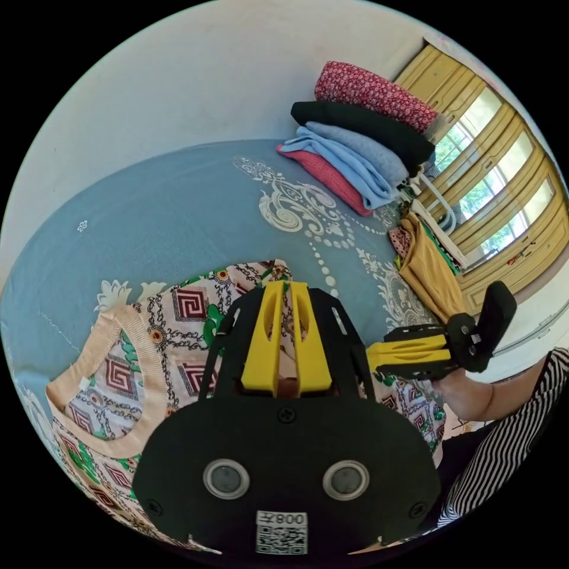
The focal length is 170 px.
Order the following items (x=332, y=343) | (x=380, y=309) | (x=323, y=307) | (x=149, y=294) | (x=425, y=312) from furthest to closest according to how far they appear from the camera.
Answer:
1. (x=425, y=312)
2. (x=380, y=309)
3. (x=149, y=294)
4. (x=323, y=307)
5. (x=332, y=343)

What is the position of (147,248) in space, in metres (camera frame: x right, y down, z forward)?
(-0.166, -0.047, 0.153)

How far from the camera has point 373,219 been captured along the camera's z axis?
44.1 centimetres

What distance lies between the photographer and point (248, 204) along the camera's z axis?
25.1 cm

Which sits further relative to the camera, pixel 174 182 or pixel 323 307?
pixel 174 182

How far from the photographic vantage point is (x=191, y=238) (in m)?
0.185

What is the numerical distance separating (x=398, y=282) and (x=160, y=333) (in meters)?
0.444

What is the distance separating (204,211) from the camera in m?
0.210

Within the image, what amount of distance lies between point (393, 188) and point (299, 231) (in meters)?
0.312

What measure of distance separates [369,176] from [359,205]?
0.254 feet

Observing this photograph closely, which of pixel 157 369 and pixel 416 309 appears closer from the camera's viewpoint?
pixel 157 369

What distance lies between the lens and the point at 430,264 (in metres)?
0.371

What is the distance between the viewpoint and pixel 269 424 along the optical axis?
44mm

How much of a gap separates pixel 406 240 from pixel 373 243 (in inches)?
5.79

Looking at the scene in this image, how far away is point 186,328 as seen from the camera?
148mm

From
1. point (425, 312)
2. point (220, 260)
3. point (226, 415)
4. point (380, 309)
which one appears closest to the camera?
point (226, 415)

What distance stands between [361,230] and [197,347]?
401 mm

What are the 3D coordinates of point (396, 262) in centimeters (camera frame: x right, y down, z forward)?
(27.4, -6.7, 36.9)

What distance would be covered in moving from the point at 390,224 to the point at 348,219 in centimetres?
24.9

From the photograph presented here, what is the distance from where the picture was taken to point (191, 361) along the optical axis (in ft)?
0.449

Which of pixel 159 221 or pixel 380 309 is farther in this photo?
pixel 380 309

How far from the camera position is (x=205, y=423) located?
4.2 centimetres

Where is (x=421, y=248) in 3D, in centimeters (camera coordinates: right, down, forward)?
(35.8, -10.8, 36.0)
